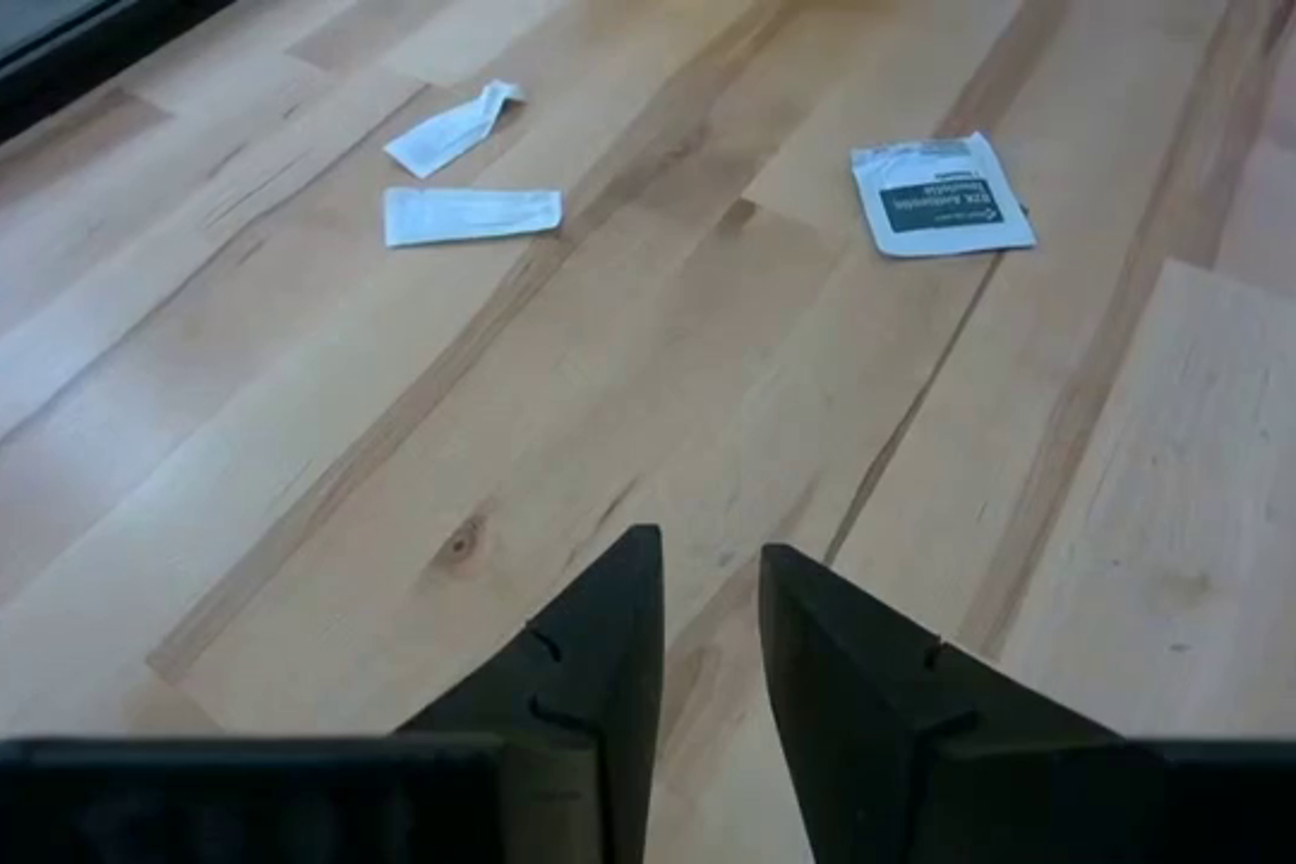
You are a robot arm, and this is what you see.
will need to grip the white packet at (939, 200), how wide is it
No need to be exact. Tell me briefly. 2in
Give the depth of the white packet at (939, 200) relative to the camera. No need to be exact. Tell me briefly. Somewhere near 10in.
